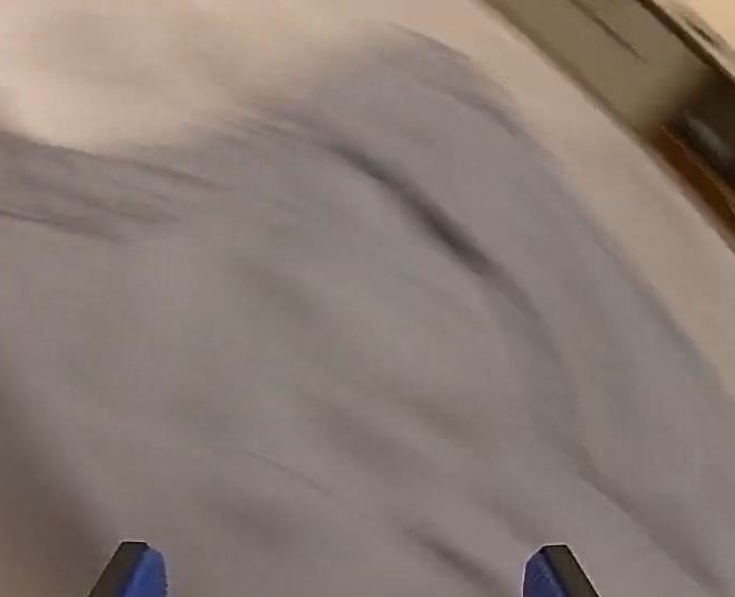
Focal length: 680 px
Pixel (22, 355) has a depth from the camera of 16.8 cm.
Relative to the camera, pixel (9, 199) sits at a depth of 19.5 cm.
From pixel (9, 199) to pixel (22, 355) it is 5.8 cm.
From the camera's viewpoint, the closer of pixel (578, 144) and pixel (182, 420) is pixel (182, 420).
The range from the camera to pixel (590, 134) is 46.8 cm.
